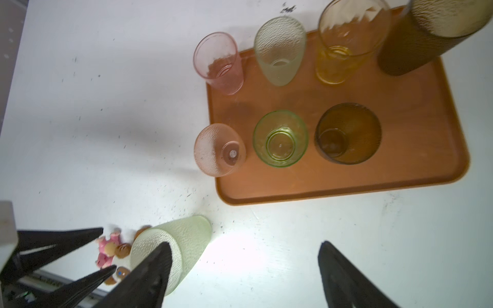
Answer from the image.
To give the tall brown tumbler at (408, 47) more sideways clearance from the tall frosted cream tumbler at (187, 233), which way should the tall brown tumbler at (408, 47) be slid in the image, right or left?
right
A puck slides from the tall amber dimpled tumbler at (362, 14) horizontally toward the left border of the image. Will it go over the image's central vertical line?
yes
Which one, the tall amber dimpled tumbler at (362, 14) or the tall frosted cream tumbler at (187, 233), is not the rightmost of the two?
the tall frosted cream tumbler
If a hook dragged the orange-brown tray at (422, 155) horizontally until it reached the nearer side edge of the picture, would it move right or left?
right
